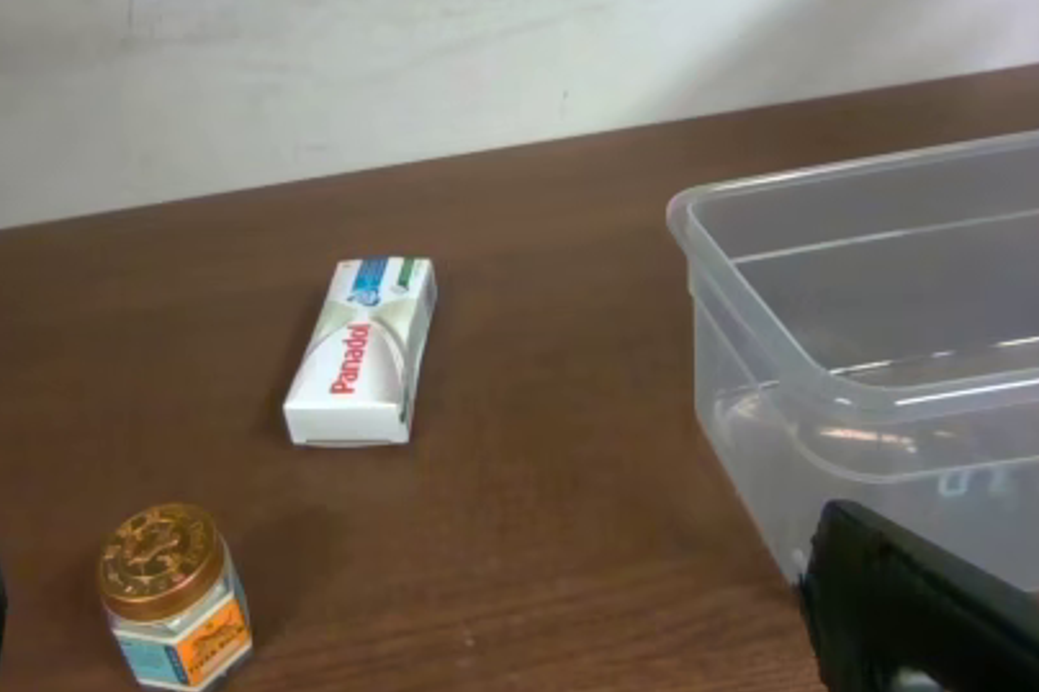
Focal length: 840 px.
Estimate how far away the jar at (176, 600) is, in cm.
24.4
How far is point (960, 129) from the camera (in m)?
0.547
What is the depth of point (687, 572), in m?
0.286
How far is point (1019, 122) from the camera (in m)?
0.545
